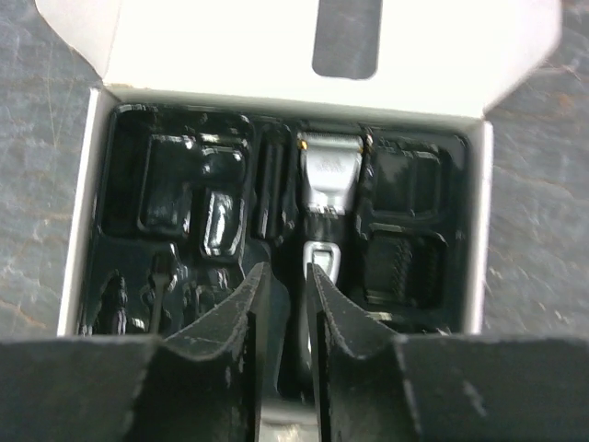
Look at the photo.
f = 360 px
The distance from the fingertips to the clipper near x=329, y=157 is 5.2 inches.
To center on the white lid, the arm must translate right.
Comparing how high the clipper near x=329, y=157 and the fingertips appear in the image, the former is higher.
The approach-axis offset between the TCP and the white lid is 6.3 inches.
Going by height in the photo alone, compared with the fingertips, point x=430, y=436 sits lower.
